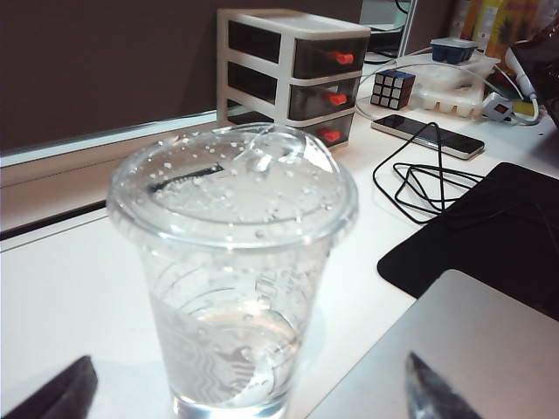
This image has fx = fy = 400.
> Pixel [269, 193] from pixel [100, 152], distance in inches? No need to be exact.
about 16 inches
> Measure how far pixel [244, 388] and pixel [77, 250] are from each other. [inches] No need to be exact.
about 9 inches
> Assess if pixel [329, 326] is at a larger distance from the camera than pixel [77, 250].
no
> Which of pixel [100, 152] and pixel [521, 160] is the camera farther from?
pixel [521, 160]
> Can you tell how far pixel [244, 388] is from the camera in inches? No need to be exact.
about 7 inches
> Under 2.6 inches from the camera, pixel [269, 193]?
no
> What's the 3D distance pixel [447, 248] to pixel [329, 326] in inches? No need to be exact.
about 6 inches
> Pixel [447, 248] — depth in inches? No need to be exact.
about 15 inches
